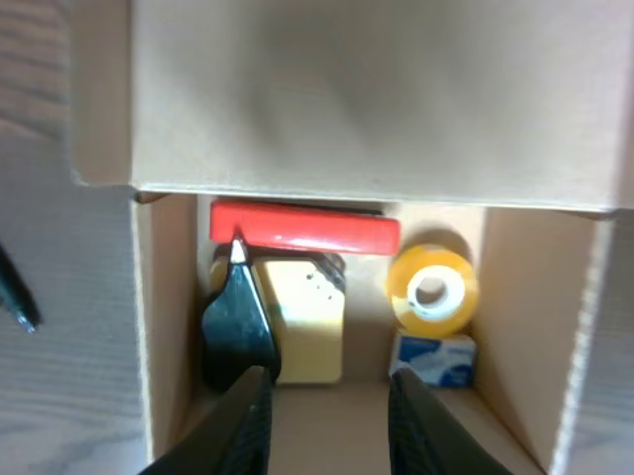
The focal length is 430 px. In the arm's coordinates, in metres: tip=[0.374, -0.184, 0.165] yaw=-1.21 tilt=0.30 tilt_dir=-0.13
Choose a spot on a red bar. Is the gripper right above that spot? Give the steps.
Red bar: at (280, 226)
Where the gripper would land: (285, 248)
Error right in the picture: about -0.003 m
Error up in the picture: about 0.013 m
Picture right, in the arm's axes = (cos(yaw), sin(yaw)) = (cos(-1.21), sin(-1.21)) = (0.353, -0.936)
Picture up, in the arm's axes = (-sin(yaw), cos(yaw)) = (0.936, 0.353)
Move = error right * picture right + error up * picture up = -0.003 * (0.353, -0.936) + 0.013 * (0.936, 0.353) = (0.011, 0.007) m
Goal = tip + move = (0.374, -0.184) + (0.011, 0.007) = (0.385, -0.177) m
Distance to move = sqrt(0.011^2 + 0.007^2) = 0.013 m
Lined up (within 0.02 m)? 0.013 < 0.02, so yes
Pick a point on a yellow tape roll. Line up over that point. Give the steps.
Yellow tape roll: at (433, 318)
Where the gripper would land: (285, 248)
Error right in the picture: about 0.096 m
Error up in the picture: about -0.051 m
Picture right, in the arm's axes = (cos(yaw), sin(yaw)) = (cos(-1.21), sin(-1.21)) = (0.353, -0.936)
Picture up, in the arm's axes = (-sin(yaw), cos(yaw)) = (0.936, 0.353)
Move = error right * picture right + error up * picture up = 0.096 * (0.353, -0.936) + (-0.051) * (0.936, 0.353) = (-0.014, -0.108) m
Goal = tip + move = (0.374, -0.184) + (-0.014, -0.108) = (0.360, -0.292) m
Distance to move = sqrt((-0.014)^2 + (-0.108)^2) = 0.109 m
Already lined up (within 0.02 m)? 0.109 >= 0.02, so no
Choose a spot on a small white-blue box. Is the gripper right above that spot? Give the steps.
Small white-blue box: at (439, 358)
Where the gripper would land: (285, 248)
Error right in the picture: about 0.102 m
Error up in the picture: about -0.079 m
Picture right, in the arm's axes = (cos(yaw), sin(yaw)) = (cos(-1.21), sin(-1.21)) = (0.353, -0.936)
Picture up, in the arm's axes = (-sin(yaw), cos(yaw)) = (0.936, 0.353)
Move = error right * picture right + error up * picture up = 0.102 * (0.353, -0.936) + (-0.079) * (0.936, 0.353) = (-0.038, -0.123) m
Goal = tip + move = (0.374, -0.184) + (-0.038, -0.123) = (0.336, -0.307) m
Distance to move = sqrt((-0.038)^2 + (-0.123)^2) = 0.129 m
Lined up (within 0.02 m)? 0.129 >= 0.02, so no
